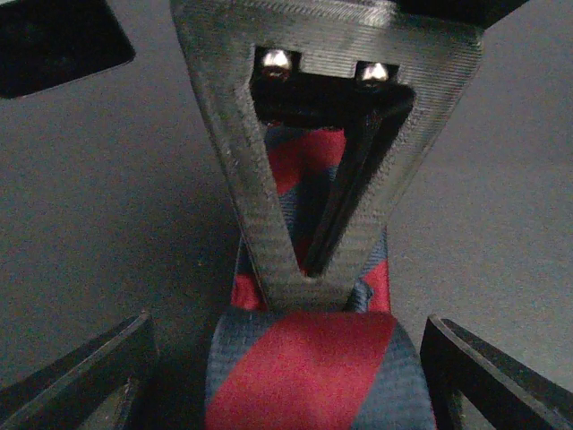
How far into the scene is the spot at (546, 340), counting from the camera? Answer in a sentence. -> The depth is 4.2 inches.
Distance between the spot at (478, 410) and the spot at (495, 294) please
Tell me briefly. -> ~2.3 inches
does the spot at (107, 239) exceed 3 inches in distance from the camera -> Yep.
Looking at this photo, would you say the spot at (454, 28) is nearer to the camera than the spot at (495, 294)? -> Yep.
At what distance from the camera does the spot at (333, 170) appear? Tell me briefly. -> About 4.4 inches.
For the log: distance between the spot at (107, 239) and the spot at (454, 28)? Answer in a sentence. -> My estimate is 4.7 inches.
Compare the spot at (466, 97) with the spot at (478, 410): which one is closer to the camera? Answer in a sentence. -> The spot at (478, 410) is closest.
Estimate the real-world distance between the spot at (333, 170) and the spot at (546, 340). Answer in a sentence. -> My estimate is 3.3 inches.
